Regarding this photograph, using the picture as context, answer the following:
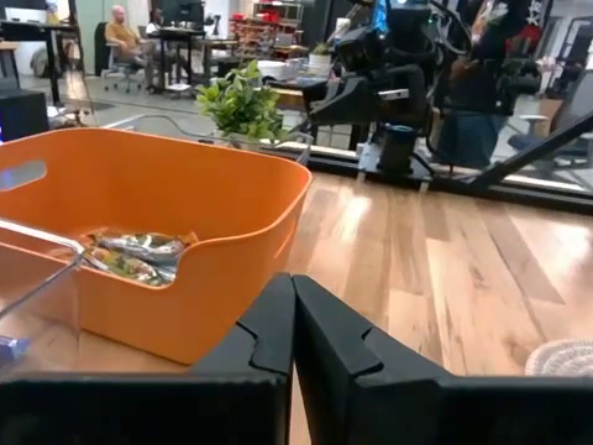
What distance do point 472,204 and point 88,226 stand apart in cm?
58.1

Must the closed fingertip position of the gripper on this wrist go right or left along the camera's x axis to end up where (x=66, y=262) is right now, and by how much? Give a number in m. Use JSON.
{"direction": "left", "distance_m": 0.157}

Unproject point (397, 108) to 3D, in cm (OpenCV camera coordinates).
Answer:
(13.3, -15.3, 54.9)

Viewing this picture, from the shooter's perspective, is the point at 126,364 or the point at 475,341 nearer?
the point at 126,364

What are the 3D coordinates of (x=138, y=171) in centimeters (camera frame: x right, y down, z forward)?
(-17.3, -5.6, 42.6)

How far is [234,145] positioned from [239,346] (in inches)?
24.87

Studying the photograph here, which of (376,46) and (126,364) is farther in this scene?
(376,46)

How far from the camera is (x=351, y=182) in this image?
0.721 meters

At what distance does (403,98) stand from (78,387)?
561mm

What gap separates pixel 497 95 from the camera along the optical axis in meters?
0.658

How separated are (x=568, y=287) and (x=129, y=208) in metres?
0.501

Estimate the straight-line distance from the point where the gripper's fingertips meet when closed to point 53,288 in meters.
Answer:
0.199

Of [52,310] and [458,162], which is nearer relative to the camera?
[52,310]

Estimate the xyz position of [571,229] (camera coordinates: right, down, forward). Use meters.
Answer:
(0.406, 0.010, 0.627)

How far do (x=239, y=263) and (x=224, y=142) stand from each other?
45.9 centimetres

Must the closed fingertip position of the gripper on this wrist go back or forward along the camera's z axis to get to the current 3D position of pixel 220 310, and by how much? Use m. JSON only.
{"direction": "forward", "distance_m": 0.157}

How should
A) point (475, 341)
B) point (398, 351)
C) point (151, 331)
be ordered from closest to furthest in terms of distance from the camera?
point (398, 351), point (151, 331), point (475, 341)

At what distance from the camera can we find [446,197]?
0.702 metres

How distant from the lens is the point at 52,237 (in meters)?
0.263

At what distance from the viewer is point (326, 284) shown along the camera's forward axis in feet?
1.367

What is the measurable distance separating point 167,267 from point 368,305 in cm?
19.3

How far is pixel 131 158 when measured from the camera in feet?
1.385

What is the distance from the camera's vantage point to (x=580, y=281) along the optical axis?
1.590 feet

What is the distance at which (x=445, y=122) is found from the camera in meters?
0.697

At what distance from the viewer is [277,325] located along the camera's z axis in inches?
2.91

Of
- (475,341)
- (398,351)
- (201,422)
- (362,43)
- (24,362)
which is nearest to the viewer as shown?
(201,422)

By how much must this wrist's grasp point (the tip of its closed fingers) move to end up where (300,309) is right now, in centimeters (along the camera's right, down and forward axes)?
(0.0, -0.1, -2.4)
